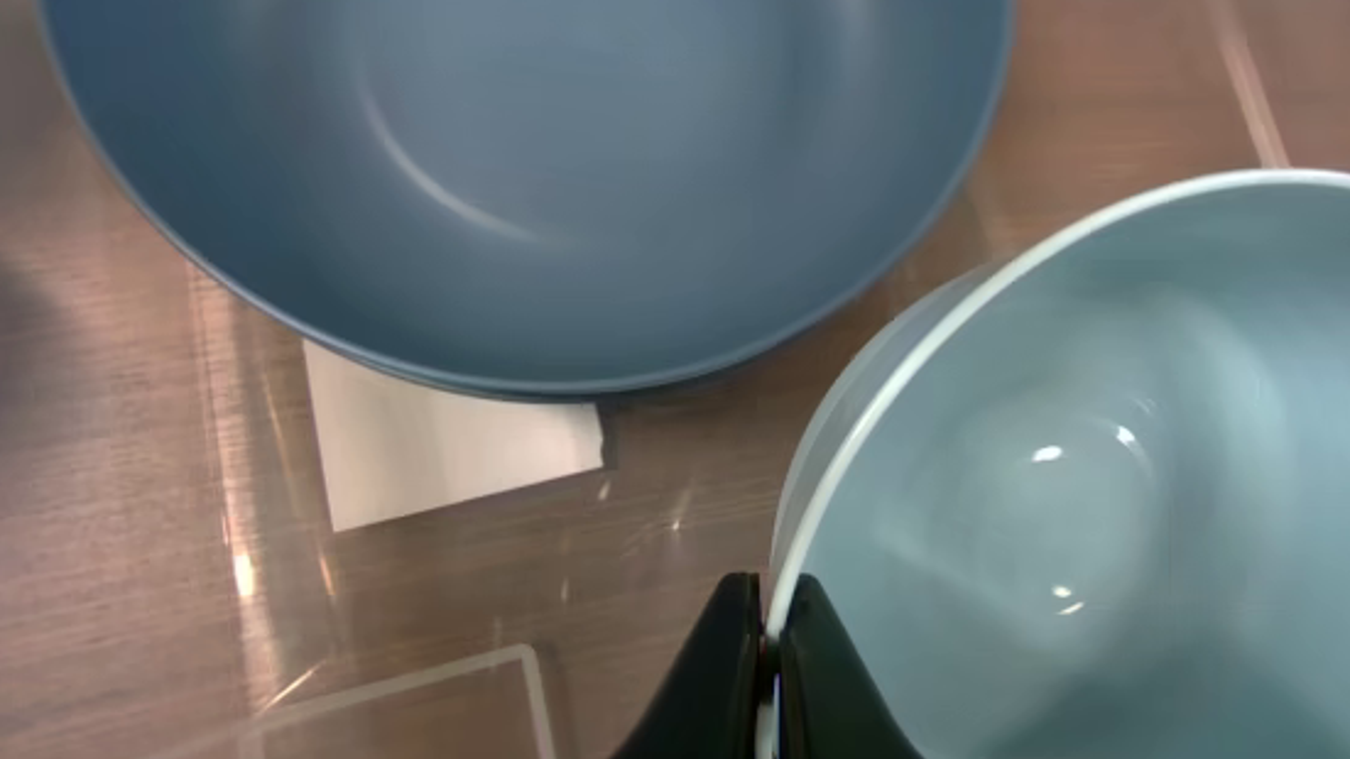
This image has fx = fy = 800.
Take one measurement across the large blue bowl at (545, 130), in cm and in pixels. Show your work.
Real size ≈ 17.6 cm
Edge pixels: (99, 143), (976, 143)
Apparent size = 976 - 99 = 877 px
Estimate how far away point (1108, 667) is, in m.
0.147
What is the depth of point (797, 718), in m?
0.063
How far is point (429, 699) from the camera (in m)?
0.203
